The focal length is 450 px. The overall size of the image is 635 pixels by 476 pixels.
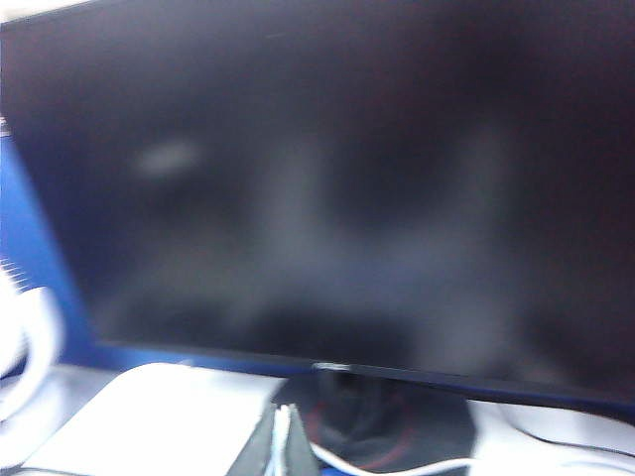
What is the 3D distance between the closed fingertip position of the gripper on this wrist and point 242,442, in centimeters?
52.7

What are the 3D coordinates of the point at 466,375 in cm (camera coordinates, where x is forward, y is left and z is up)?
(39.9, -12.6, -12.2)

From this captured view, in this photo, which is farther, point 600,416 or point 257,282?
point 600,416

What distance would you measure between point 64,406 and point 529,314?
0.706 meters

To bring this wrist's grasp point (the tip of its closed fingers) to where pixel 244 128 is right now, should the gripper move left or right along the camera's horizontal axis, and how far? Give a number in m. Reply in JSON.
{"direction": "left", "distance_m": 0.054}

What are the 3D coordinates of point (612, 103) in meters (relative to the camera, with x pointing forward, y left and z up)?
(0.274, -0.175, 0.081)

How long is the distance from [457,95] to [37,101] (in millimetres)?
371

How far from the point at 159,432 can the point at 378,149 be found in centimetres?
49.2

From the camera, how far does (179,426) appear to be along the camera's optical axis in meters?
0.606

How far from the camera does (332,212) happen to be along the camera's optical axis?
1.208ft

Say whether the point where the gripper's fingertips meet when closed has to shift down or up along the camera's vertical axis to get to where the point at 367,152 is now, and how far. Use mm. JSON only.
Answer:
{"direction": "up", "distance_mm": 100}

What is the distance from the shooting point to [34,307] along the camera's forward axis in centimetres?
64.4

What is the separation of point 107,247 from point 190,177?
0.149 metres

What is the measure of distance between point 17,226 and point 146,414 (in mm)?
381

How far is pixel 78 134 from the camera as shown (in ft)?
1.368

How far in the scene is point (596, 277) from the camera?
32.3 cm

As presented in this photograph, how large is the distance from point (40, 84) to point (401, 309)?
37.8 centimetres

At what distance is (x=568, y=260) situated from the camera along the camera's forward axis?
1.063 feet

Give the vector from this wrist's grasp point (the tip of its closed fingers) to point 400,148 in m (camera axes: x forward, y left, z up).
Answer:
(0.230, -0.064, 0.101)

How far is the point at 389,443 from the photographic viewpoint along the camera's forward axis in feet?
1.700

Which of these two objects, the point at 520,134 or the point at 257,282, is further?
the point at 257,282

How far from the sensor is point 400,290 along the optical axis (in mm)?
381

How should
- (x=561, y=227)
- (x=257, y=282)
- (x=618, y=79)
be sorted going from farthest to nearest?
1. (x=257, y=282)
2. (x=561, y=227)
3. (x=618, y=79)

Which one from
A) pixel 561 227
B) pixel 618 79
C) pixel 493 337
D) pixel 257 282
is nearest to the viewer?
pixel 618 79

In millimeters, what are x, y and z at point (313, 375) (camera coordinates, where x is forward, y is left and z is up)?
(644, 15, -198)

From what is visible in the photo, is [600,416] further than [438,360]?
Yes

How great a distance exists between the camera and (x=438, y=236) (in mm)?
347
